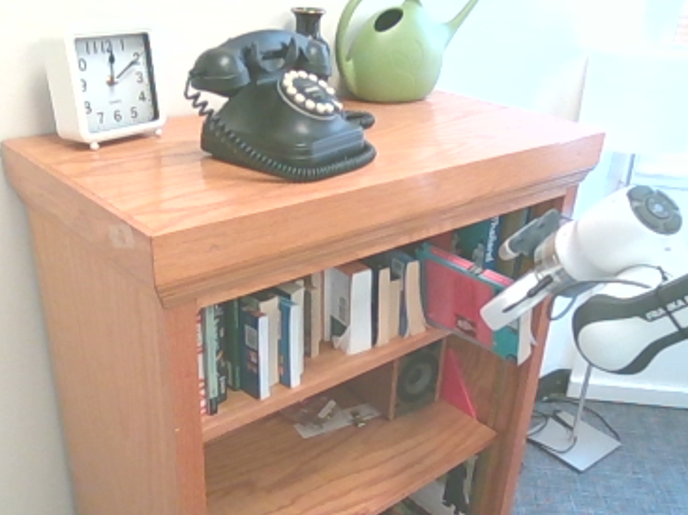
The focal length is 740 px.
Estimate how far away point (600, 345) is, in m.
0.840
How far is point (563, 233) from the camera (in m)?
0.926
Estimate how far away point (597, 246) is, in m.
0.867
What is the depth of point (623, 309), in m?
0.814
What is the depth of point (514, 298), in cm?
95.0
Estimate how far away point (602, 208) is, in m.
0.857
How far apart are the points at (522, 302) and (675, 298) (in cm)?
21.6
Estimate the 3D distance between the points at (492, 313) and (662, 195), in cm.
25.2
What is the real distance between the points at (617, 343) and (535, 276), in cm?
17.4
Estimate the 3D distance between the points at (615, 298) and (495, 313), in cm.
17.3
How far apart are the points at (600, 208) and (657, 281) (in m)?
0.105
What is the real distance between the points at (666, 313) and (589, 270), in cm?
14.4
